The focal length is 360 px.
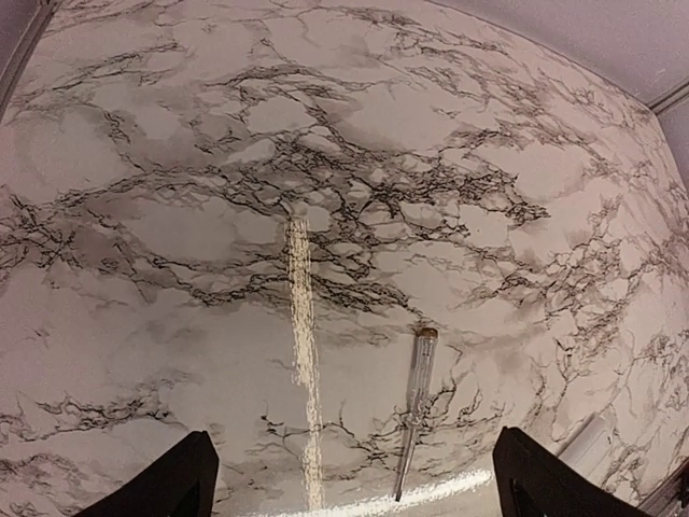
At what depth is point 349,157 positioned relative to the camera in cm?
29.2

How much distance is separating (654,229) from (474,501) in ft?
1.628

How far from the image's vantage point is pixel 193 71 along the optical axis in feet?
0.888

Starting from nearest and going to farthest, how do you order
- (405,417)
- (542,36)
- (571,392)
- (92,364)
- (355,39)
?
(92,364)
(405,417)
(571,392)
(355,39)
(542,36)

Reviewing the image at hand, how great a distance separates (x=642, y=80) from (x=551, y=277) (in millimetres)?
641

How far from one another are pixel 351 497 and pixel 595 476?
0.283m

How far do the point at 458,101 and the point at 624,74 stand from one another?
21.47 inches

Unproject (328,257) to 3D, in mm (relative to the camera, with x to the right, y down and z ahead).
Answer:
(-16, -6, 264)

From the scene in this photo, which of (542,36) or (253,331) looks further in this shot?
(542,36)

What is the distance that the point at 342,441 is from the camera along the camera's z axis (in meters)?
0.232

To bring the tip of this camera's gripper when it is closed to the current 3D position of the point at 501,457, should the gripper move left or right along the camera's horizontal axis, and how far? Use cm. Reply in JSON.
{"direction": "right", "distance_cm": 4.2}

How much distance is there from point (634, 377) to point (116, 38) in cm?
68.9

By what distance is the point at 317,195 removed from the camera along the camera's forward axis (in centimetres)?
27.4

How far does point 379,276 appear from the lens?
10.71 inches

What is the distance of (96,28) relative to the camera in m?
0.252

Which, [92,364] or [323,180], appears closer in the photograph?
[92,364]

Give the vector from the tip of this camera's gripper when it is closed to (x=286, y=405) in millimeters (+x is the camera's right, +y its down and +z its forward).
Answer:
(-44, 40, 135)

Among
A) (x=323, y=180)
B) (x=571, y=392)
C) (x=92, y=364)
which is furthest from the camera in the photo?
(x=571, y=392)

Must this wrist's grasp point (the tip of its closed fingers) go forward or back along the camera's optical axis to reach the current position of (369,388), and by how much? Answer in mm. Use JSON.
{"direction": "forward", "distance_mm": 154}

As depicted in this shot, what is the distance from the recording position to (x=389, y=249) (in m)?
0.280

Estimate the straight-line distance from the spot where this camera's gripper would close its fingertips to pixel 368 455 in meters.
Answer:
0.162

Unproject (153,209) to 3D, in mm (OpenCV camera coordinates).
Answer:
(-142, -41, 233)

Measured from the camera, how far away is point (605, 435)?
30.1cm

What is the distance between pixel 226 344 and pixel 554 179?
38.4cm

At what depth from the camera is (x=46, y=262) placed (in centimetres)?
19.8

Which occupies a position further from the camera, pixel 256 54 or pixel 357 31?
pixel 357 31

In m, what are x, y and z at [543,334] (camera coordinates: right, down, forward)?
(0.181, 0.065, 0.307)
